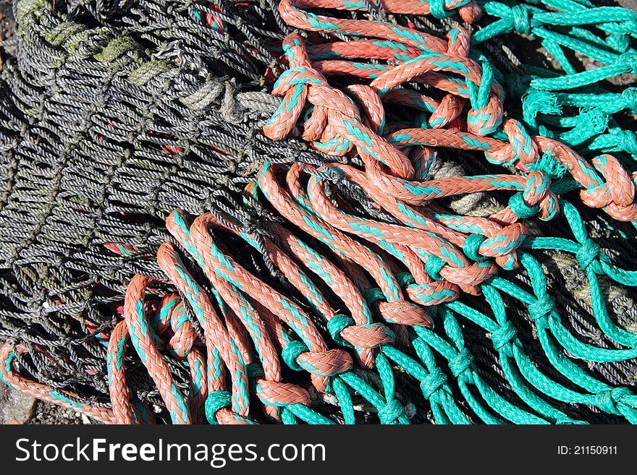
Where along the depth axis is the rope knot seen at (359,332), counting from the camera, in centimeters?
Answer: Seen from the camera, the rope knot seen at (359,332) lies at a depth of 64.7 centimeters.
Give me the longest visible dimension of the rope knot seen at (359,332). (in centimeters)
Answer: Along its longest axis, the rope knot seen at (359,332) measures 4.8 centimeters.
